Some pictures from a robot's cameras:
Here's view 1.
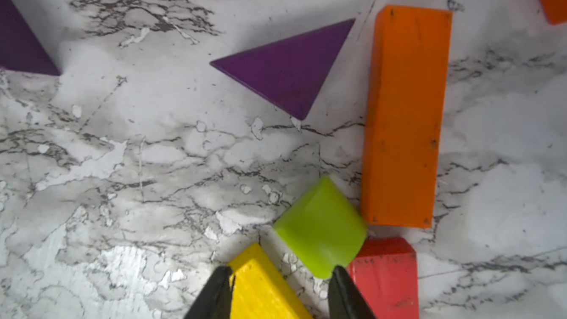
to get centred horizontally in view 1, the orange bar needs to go left.
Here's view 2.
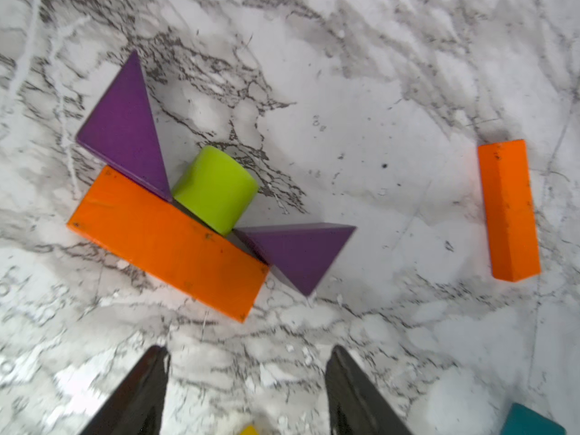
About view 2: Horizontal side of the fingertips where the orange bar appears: left
